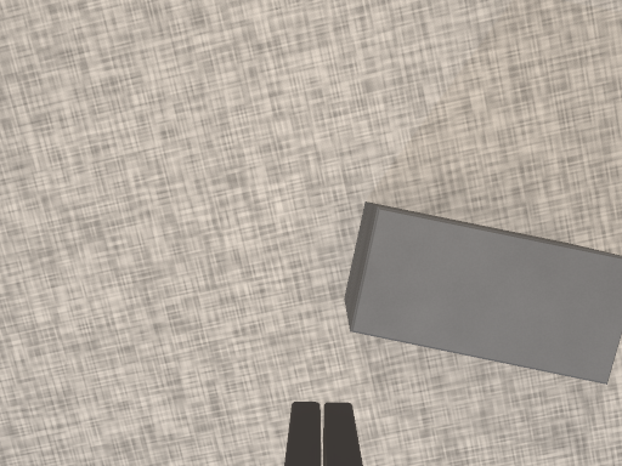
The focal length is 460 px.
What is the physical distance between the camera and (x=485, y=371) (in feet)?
0.827

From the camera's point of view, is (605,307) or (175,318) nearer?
(605,307)

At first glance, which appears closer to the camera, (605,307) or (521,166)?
(605,307)

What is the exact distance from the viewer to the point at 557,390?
0.252m

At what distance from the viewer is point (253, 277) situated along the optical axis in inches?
9.84

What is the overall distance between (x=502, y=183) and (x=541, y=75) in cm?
5.8

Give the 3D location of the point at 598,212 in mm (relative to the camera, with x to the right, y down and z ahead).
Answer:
(152, -11, 241)

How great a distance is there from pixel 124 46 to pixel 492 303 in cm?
22.0

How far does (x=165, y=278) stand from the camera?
0.825 feet

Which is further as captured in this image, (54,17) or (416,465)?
(416,465)

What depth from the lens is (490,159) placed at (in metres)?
0.240

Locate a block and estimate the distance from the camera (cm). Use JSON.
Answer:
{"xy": [485, 293], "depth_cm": 18.9}

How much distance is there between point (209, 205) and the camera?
24.6 centimetres

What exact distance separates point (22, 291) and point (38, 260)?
0.067ft

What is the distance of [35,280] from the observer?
253mm

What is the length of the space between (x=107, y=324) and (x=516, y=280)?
21.1 cm

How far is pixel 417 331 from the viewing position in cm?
19.1

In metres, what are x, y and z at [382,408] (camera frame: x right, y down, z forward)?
(0.040, 0.098, 0.256)
